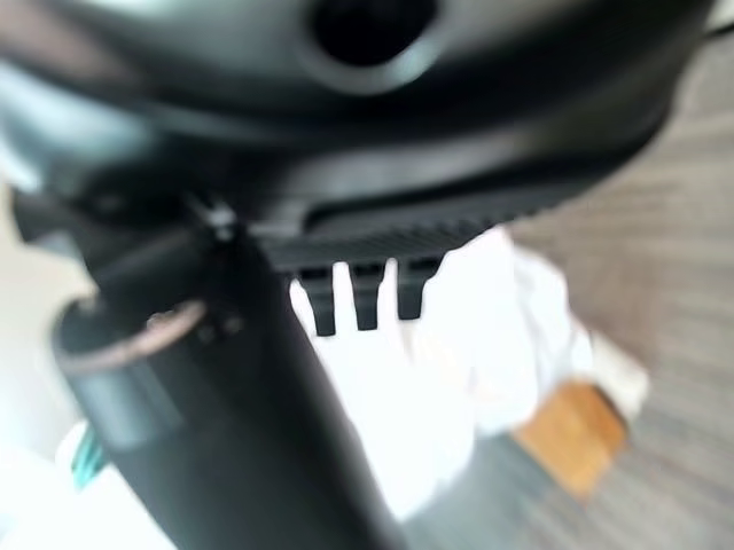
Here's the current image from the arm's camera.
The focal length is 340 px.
Query: What's the depth of point x=77, y=345 in this frame?
A) 0.031 meters
B) 0.015 meters
C) 0.064 meters
Result: C) 0.064 meters
Query: If I drew a straight line from point x=77, y=345 to point x=110, y=303, how long would it be?
Result: 0.010 meters
Query: Quick one: depth of point x=110, y=303?
A) 0.065 meters
B) 0.107 meters
Result: A) 0.065 meters
Query: Need depth of point x=53, y=249 from the camera.
A) 0.035 meters
B) 0.129 meters
C) 0.247 meters
D) 0.067 meters
Result: D) 0.067 meters
Query: So how far away from us is point x=576, y=193 in this picture?
A) 0.038 meters
B) 0.076 meters
C) 0.019 meters
Result: B) 0.076 meters
Query: Give an estimate of the distance between point x=502, y=131 and point x=326, y=272.
A) 0.158 meters
B) 0.046 meters
C) 0.085 meters
Result: C) 0.085 meters
Query: For this image, determine the depth of point x=502, y=131.
A) 0.015 meters
B) 0.030 meters
C) 0.062 meters
Result: C) 0.062 meters
Query: Guess how far point x=62, y=32 is from the lens.
A) 0.275 meters
B) 0.156 meters
C) 0.089 meters
D) 0.050 meters
Result: D) 0.050 meters
